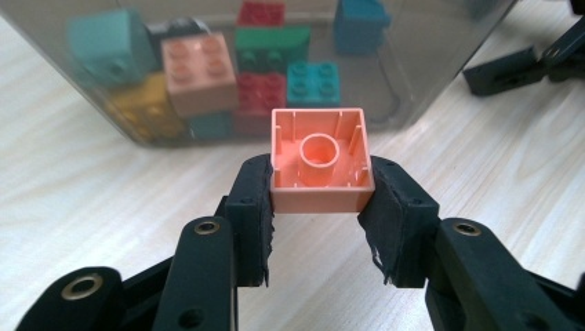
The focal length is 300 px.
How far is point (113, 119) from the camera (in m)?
0.158
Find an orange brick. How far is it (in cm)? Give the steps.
Location: (202, 86)
Endpoints: (167, 79), (233, 70)
Apparent size = √((233 − 167)² + (79 − 70)²) = 67 px
Physical size ≈ 3.0 cm
Depth = focal length × physical size / apparent size = 300 × 3.0 / 67 = 13.4 cm
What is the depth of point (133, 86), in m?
0.135
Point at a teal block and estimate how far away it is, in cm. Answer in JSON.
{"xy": [111, 48], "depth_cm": 11.5}
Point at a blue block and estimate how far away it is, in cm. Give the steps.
Location: (311, 77)
Endpoints: (287, 84), (338, 84)
Apparent size = 338 − 287 = 51 px
Physical size ≈ 2.5 cm
Depth = focal length × physical size / apparent size = 300 × 2.5 / 51 = 14.7 cm
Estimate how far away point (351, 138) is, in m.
0.113
